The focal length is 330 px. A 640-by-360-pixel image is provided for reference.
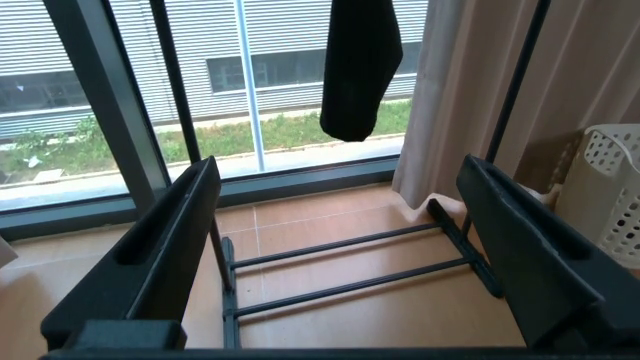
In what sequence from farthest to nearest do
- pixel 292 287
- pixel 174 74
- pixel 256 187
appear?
pixel 256 187
pixel 292 287
pixel 174 74

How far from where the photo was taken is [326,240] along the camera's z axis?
1271 millimetres

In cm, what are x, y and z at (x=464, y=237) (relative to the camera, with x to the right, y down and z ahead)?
(54.2, 21.0, 116.5)

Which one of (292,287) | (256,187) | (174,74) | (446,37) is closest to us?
(174,74)

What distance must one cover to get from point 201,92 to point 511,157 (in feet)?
3.711

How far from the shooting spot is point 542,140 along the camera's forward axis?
3.551 ft

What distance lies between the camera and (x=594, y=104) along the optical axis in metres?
1.022

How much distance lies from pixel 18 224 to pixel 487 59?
1703 millimetres

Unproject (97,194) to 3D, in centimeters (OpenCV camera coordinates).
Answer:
(-88.4, 6.3, 133.8)

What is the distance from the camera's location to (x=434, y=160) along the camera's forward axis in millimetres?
1069

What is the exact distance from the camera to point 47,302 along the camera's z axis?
105.1 centimetres

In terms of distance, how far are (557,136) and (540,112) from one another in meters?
0.170

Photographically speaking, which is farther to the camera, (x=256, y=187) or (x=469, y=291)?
(x=256, y=187)

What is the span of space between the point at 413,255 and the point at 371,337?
398 mm

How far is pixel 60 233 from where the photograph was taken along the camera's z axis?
1.320 meters

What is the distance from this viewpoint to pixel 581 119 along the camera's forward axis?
3.472 feet

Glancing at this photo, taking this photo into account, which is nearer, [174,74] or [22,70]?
[174,74]

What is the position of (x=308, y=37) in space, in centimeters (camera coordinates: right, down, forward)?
(-1.8, -52.0, 119.9)

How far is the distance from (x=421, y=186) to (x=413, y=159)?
0.323ft

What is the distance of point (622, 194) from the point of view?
86.7 cm

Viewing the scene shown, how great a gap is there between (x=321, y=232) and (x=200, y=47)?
815mm

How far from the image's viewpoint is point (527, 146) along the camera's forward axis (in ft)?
3.588

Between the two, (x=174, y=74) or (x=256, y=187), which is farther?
(x=256, y=187)
